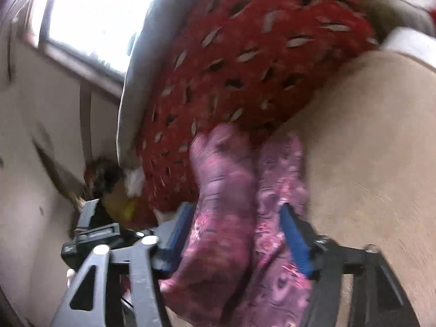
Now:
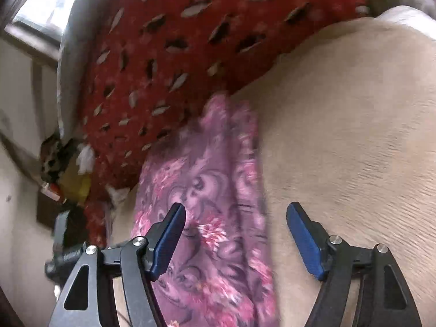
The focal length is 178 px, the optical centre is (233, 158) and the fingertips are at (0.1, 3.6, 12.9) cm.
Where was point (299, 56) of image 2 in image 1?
[328, 90]
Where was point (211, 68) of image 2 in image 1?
[262, 103]
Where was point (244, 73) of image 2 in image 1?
[289, 107]
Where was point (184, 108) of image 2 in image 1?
[240, 137]
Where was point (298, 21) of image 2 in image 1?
[325, 61]
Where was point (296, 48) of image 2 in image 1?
[325, 83]
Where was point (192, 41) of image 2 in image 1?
[247, 81]
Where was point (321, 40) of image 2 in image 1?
[342, 75]
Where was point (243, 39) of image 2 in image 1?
[285, 79]
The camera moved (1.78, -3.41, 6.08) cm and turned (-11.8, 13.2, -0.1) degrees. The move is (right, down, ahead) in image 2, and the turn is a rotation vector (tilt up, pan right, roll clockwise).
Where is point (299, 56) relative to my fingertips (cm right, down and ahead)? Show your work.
In image 1: (328, 90)
Lens distortion: too large to triangulate
Depth ≈ 16.8 cm
Right of the camera ≈ 7.5 cm
Down from the camera ≈ -11.6 cm
Offset = (right, down, depth) - fingertips = (7.5, -11.6, 16.8) - (0.1, 3.6, 12.9) = (7.4, -15.2, 3.9) cm
Would closing now pinch that exact spot? no
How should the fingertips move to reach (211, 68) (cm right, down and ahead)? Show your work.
In image 1: (262, 103)
Lens distortion: too large to triangulate
Depth ≈ 25.6 cm
Right of the camera ≈ -3.5 cm
Down from the camera ≈ -14.3 cm
Offset = (right, down, depth) - fingertips = (-3.5, -14.3, 25.6) - (0.1, 3.6, 12.9) = (-3.6, -17.9, 12.7) cm
Would closing now pinch that exact spot? no
